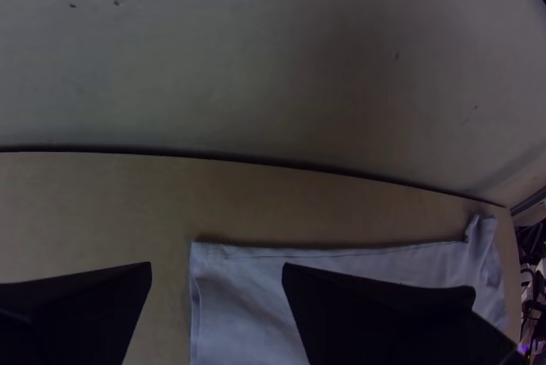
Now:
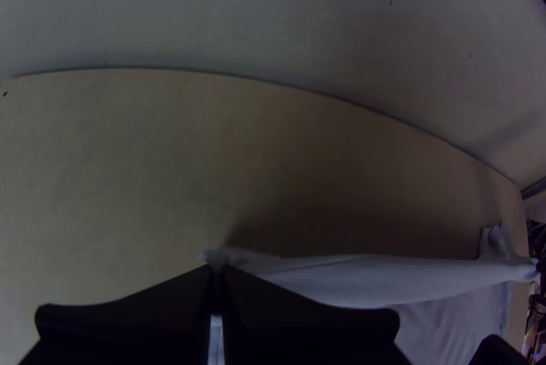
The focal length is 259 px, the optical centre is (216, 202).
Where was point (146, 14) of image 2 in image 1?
[82, 84]
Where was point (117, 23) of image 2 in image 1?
[51, 96]
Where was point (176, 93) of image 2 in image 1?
[125, 186]
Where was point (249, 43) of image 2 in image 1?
[213, 113]
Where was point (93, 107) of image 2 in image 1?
[35, 206]
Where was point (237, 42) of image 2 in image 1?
[198, 112]
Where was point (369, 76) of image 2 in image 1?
[361, 138]
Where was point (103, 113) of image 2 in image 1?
[45, 215]
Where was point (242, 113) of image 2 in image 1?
[205, 210]
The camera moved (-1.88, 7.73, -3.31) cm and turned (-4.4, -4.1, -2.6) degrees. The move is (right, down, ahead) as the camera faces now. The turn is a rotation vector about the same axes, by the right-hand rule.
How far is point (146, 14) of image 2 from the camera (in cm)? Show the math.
Same point in image 1: (82, 84)
Lens distortion: too large to triangulate
Estimated depth ≈ 19.9 cm
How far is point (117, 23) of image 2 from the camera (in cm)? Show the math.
Same point in image 1: (51, 96)
Lens distortion: too large to triangulate
Estimated depth ≈ 20.6 cm
